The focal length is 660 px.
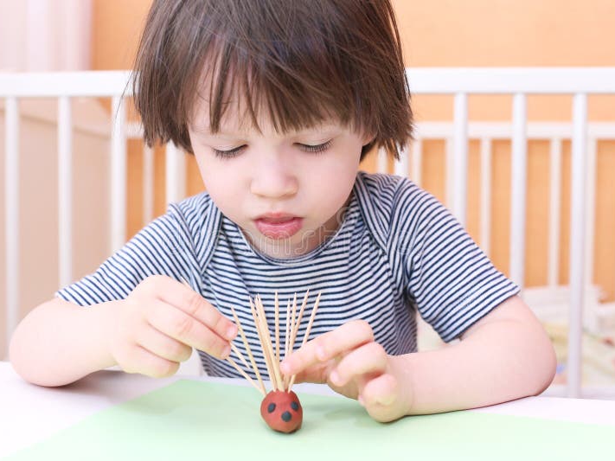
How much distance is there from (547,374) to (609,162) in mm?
1417

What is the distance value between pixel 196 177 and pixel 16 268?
2.73ft

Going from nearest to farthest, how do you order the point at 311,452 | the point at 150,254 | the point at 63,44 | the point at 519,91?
the point at 311,452 < the point at 150,254 < the point at 519,91 < the point at 63,44

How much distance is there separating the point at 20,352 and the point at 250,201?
0.76 feet

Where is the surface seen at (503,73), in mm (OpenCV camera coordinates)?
(268, -214, 909)

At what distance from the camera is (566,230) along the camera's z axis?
183 cm

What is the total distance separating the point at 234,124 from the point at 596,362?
3.73ft

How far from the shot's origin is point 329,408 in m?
0.47

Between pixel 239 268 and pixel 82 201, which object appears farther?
pixel 82 201

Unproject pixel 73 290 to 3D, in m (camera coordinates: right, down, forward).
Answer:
(-0.22, 0.06, 0.62)

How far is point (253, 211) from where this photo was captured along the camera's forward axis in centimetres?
51

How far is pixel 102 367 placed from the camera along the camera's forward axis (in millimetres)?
511

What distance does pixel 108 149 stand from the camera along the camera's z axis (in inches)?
68.7

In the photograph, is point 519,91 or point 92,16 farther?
point 92,16

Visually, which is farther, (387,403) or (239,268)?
(239,268)

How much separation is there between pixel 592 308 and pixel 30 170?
1348 mm

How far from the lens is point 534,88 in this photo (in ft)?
2.97

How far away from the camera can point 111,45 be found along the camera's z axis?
1739mm

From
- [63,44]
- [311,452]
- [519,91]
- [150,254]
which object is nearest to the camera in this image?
[311,452]

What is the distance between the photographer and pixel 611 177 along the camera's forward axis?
1786 millimetres

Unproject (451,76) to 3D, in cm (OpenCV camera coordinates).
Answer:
(20, -21, 92)

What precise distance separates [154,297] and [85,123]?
1.24 meters

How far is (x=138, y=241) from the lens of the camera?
2.24 ft
